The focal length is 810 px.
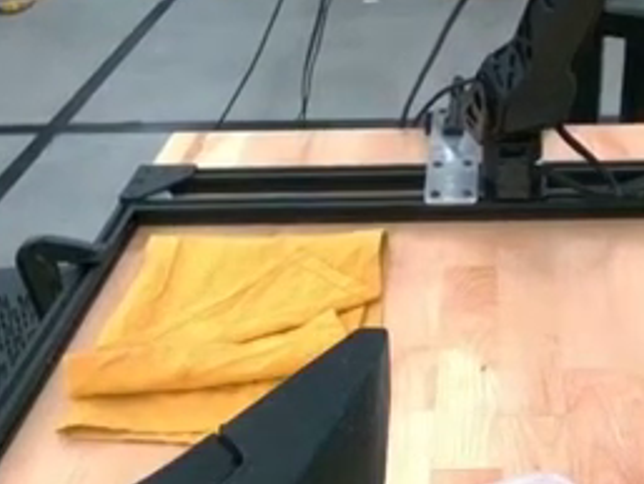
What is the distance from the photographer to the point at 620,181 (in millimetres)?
758

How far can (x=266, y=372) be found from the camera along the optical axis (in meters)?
0.625

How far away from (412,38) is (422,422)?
112.54 inches

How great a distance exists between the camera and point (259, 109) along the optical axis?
295.8cm

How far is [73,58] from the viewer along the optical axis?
3.507 m

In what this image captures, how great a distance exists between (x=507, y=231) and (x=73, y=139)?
2.433 metres

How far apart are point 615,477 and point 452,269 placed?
0.250 metres

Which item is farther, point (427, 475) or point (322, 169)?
point (322, 169)

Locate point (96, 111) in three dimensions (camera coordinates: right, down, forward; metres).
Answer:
(-0.794, -0.472, 3.097)

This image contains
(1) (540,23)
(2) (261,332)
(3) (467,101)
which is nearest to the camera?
(1) (540,23)

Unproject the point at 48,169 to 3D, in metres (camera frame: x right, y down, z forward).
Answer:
(-0.860, -0.236, 2.790)

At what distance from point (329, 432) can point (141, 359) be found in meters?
0.572

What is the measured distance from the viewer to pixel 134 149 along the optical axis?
2.835 m

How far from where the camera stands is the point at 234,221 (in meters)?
0.803

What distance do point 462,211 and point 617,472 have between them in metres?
0.312

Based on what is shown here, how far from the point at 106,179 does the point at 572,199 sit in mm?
2159

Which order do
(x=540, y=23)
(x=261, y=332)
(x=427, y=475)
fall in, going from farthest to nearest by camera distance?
(x=261, y=332) > (x=540, y=23) > (x=427, y=475)

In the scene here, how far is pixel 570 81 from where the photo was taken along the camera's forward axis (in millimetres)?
644

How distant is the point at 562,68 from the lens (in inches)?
24.82

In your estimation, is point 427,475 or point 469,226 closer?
point 427,475

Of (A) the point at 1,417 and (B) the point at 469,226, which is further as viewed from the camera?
(B) the point at 469,226

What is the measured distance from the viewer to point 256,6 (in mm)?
3796

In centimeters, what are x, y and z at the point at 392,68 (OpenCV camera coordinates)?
(27.1, -64.9, 303.9)
